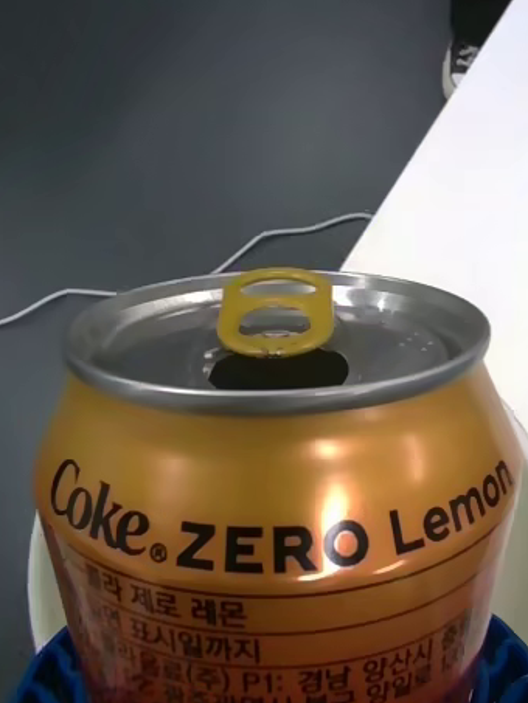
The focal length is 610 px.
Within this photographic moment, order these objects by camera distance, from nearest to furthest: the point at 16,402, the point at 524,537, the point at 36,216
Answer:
the point at 524,537 → the point at 16,402 → the point at 36,216

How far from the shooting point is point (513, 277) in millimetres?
486

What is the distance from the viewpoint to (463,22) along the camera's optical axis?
1.469 meters

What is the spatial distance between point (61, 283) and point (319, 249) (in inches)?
22.62

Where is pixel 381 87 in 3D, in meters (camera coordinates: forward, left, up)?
(1.495, -0.279, 0.621)

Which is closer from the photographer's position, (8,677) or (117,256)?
(8,677)

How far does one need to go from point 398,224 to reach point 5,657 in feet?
3.731

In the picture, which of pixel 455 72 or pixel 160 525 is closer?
pixel 160 525

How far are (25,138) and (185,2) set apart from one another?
0.525 metres

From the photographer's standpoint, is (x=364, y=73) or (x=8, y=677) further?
(x=364, y=73)

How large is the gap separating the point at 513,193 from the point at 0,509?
1.139 metres

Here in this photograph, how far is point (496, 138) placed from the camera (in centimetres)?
51.8

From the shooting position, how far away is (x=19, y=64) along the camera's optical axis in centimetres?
156.9

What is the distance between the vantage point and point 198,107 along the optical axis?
4.935 feet

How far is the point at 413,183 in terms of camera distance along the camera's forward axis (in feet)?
1.672

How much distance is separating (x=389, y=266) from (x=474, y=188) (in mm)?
98

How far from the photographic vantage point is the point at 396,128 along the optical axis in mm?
1462

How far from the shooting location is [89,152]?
58.39 inches

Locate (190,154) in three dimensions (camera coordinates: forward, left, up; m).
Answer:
(1.467, 0.169, 0.452)

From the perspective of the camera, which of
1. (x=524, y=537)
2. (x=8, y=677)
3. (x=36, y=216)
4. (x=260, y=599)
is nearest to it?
(x=260, y=599)

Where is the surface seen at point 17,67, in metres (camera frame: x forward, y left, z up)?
(1.566, 0.594, 0.683)

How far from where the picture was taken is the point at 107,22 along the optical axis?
5.230ft

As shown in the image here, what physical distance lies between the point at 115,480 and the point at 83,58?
5.619 ft
